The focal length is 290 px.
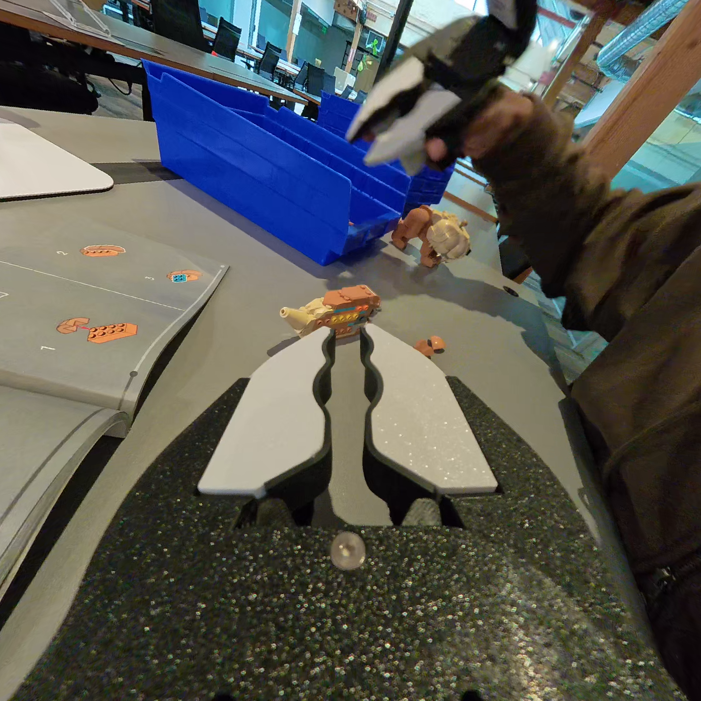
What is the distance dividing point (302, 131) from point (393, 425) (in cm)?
55.5

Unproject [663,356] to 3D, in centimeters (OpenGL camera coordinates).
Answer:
(25.9, -0.5, -24.3)

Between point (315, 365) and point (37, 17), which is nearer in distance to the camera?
point (315, 365)

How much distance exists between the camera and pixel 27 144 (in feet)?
0.99

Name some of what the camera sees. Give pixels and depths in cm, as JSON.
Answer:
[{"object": "tabletop", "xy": [227, 212], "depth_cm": 36.7}, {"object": "open instruction booklet", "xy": [95, 303], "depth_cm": 18.1}, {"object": "half-built model", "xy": [333, 313], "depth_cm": 23.5}]

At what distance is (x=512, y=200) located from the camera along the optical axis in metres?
0.36

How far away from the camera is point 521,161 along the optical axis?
32.8 cm

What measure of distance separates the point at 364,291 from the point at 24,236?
0.26m

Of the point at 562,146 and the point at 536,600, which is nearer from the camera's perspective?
the point at 536,600

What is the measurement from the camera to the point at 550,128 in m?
0.31

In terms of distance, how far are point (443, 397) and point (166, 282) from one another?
0.24 meters

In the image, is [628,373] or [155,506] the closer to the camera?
[155,506]

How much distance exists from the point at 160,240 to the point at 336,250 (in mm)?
173

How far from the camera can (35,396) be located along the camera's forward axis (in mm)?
125

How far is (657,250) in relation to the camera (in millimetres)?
309

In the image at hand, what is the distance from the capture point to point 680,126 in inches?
143.89

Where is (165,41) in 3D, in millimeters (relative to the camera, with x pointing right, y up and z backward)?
(-1167, 1951, -1856)

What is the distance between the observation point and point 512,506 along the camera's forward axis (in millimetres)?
60
